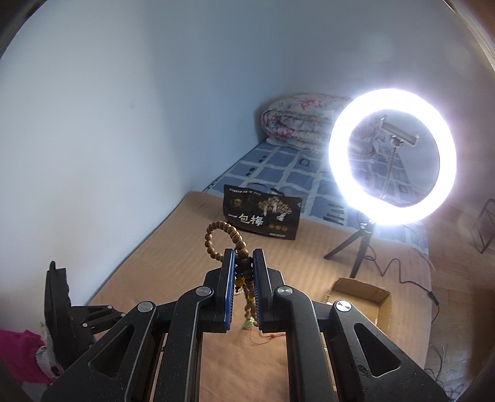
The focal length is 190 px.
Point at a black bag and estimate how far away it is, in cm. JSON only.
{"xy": [258, 212], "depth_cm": 56.7}
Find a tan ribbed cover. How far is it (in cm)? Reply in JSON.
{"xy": [172, 261], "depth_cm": 54.2}
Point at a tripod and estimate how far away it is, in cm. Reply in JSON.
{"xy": [367, 229], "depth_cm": 36.6}
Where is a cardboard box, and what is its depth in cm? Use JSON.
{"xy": [372, 300], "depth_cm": 36.9}
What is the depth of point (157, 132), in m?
0.56
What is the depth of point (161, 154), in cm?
61.0
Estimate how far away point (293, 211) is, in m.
0.53
